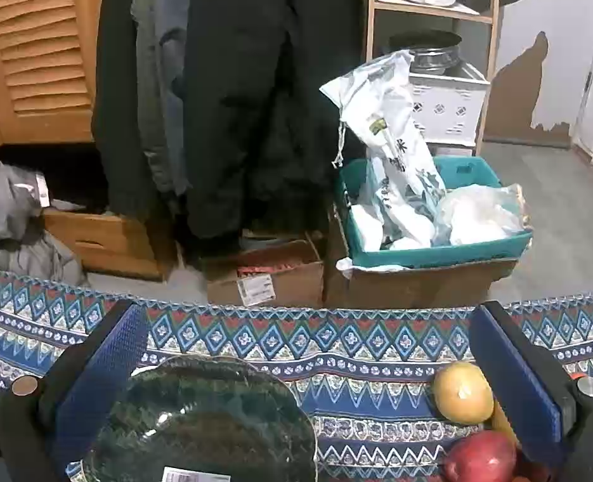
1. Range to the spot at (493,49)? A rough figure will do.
Around 28 inches.
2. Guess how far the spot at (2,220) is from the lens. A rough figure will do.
Around 27 inches.
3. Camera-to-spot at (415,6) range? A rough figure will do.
Around 27 inches.
